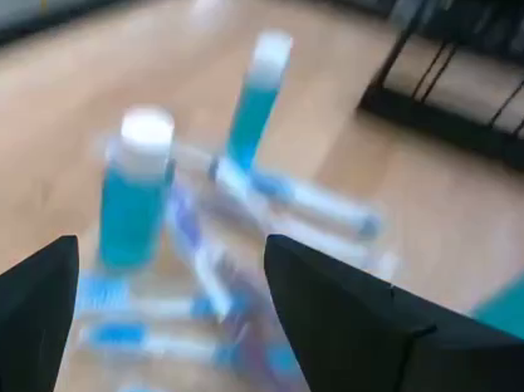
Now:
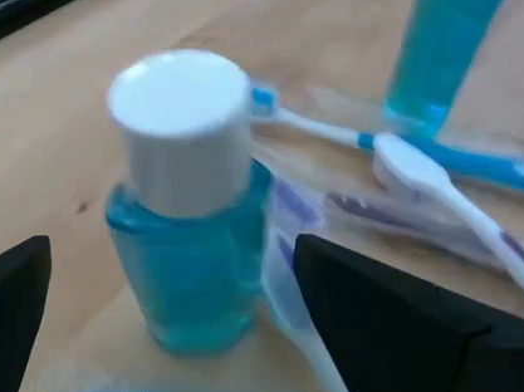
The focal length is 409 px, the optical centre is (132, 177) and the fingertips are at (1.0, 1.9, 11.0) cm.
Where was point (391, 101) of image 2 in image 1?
[229, 141]
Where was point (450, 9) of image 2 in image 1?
[252, 106]
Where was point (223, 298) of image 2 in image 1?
[145, 234]
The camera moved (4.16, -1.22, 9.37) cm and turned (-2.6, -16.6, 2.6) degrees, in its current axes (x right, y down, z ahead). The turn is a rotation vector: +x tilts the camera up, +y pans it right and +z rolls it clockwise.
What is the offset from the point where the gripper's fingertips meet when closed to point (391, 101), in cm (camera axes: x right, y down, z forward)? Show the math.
Match in image 1: (229, 141)
Lens distortion: small, but there's too little parallax to triangulate reliably
Estimated depth: about 16.9 cm
Right of the camera = (x - centre x) * depth / focal length = (391 - 132) * 16.9 / 409 = 10.7 cm
Down from the camera = (y - centre y) * depth / focal length = (101 - 177) * 16.9 / 409 = -3.1 cm
From the fingertips = (right, down, depth) - fingertips = (10.7, -3.1, 16.9) - (1.0, 1.9, 11.0) = (9.7, -5.0, 5.9) cm
If I closed now, would that point be between the fingertips? no
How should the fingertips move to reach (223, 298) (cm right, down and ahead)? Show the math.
Match in image 1: (145, 234)
Lens distortion: small
Without the rotation = (145, 234) rotated by (2.6, 16.6, -2.6) degrees = (270, 214)
Disparity in y = 214 - 298 = -84 px
Pixels from centre = 214 - 177 = 37 px
Depth = (focal length * move down - pixels from centre * move ahead) / disparity = (409 * (-1.22) - 37 * 9.37) / (-84) = (-498.98 - 346.69) / (-84) = -845.67 / (-84) = 10.1 cm
Right of the camera = (x - centre x) * depth / focal length = (223 - 132) * 10.1 / 409 = 2.2 cm
Down from the camera = (y - centre y) * depth / focal length = (298 - 177) * 10.1 / 409 = 3.0 cm
From the fingertips = (right, down, depth) - fingertips = (2.2, 3.0, 10.1) - (1.0, 1.9, 11.0) = (1.2, 1.1, -0.9) cm
If I closed now, would that point be between the fingertips? yes
